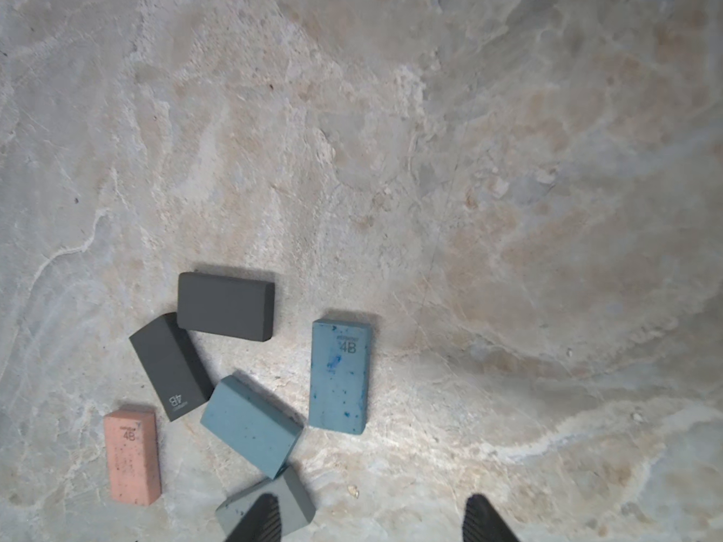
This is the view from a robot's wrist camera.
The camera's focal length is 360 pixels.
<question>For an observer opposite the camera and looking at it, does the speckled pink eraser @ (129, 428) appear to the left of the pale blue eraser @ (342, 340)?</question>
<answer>no</answer>
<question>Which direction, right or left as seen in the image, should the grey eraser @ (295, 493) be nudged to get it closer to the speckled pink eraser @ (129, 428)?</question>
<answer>left</answer>
